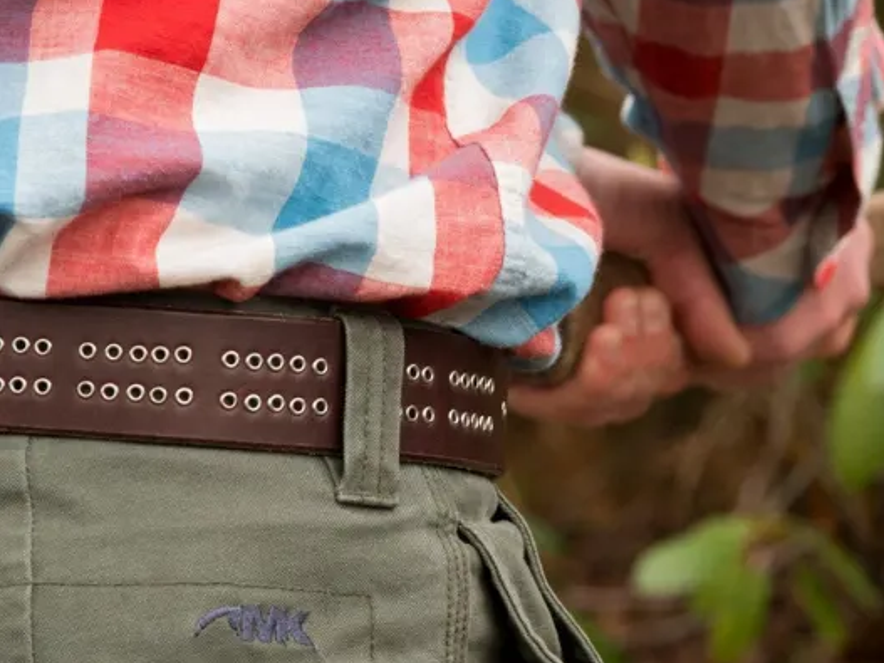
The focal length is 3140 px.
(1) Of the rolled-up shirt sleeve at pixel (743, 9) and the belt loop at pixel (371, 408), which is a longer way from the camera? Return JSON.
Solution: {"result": "rolled-up shirt sleeve"}
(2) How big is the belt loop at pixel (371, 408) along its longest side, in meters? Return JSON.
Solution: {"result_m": 0.07}
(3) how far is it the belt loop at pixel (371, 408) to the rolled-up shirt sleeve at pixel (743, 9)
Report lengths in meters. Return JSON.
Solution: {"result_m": 0.31}
